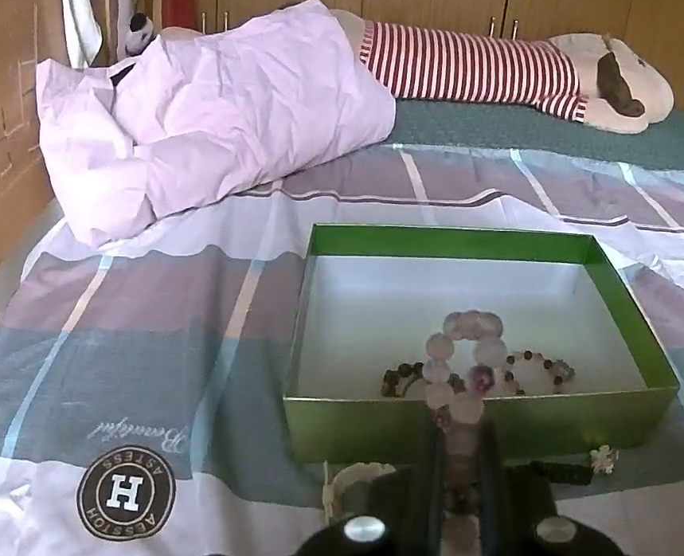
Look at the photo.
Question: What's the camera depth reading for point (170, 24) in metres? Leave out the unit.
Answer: 1.005

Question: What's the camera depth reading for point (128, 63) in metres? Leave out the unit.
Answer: 0.672

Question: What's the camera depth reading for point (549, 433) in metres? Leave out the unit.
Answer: 0.302

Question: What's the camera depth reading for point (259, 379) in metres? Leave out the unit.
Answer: 0.392

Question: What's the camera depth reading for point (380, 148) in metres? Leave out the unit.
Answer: 0.783

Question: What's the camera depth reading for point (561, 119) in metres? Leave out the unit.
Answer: 0.984

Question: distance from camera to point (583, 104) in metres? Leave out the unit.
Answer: 0.959

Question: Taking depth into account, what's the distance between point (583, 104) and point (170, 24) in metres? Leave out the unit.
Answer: 0.981

